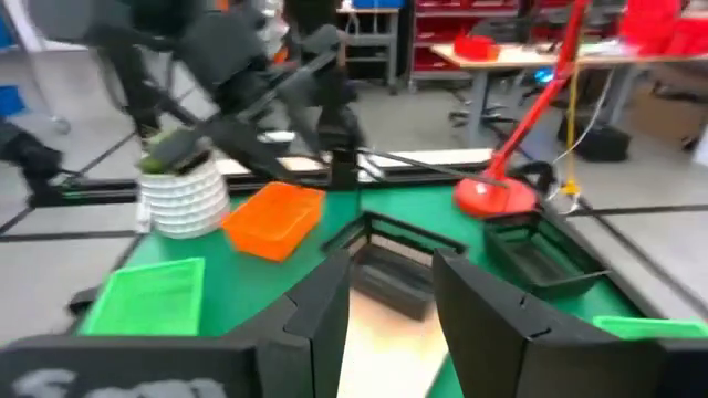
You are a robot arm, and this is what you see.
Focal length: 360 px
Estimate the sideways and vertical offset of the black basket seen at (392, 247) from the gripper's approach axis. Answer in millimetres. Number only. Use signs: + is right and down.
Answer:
39, 181
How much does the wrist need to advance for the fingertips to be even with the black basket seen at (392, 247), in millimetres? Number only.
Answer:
352
